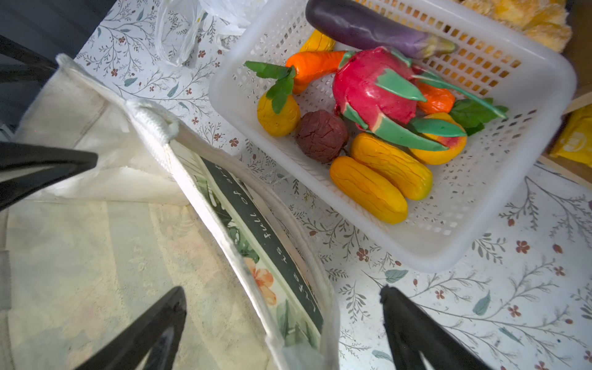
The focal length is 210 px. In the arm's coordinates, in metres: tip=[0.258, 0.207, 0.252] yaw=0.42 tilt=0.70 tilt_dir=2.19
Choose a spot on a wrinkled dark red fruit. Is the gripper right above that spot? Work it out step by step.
Wrinkled dark red fruit: at (321, 136)
Where the gripper would land: (308, 248)
Offset right in the image ≈ 0.025 m
Offset up in the image ≈ 0.143 m
Image right, in the arm's axes = (cos(yaw), sin(yaw)) = (cos(0.42), sin(0.42)) = (0.913, 0.408)
Image up, in the arm's axes = (-sin(yaw), cos(yaw)) = (-0.408, 0.913)
Move = offset right · image right + offset up · image up = 0.025 · (0.913, 0.408) + 0.143 · (-0.408, 0.913) = (-0.036, 0.141) m
Goal = tip + move = (0.258, 0.207) + (-0.036, 0.141) = (0.222, 0.348) m
Distance to move = √((-0.036)² + 0.141²) = 0.146 m
Lined up (within 0.02 m)? 0.146 ≥ 0.02, so no
